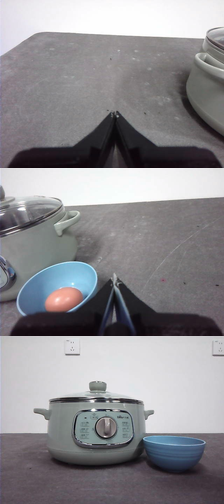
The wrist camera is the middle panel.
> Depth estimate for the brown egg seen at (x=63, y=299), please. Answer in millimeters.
243mm
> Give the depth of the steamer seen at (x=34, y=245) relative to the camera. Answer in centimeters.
26.6cm
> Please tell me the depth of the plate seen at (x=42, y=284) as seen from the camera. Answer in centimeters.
27.5cm
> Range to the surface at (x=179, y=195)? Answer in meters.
0.686m
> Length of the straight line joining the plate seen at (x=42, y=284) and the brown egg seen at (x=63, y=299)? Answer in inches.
2.3in
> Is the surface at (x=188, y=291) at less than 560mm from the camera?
yes
